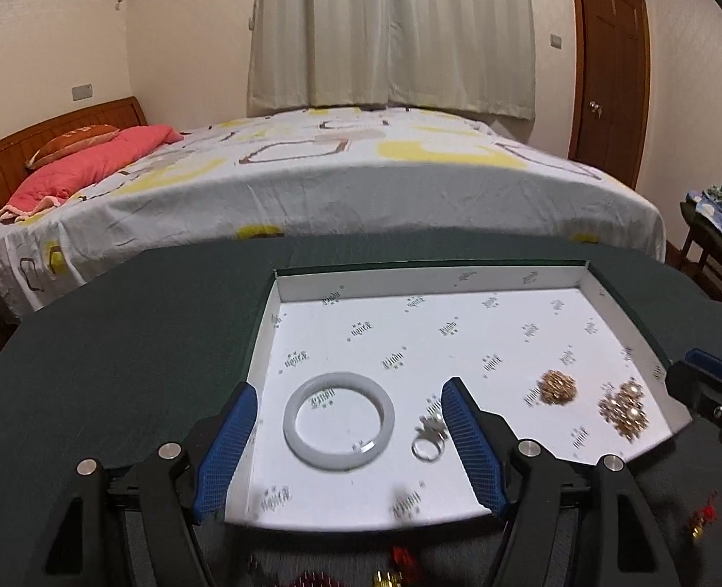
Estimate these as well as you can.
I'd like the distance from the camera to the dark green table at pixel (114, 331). 267 mm
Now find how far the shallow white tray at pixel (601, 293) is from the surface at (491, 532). 256 mm
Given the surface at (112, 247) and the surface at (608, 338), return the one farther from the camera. The surface at (112, 247)
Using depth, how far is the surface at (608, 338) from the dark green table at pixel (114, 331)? 507 mm
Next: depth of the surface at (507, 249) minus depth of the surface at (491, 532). 278 mm
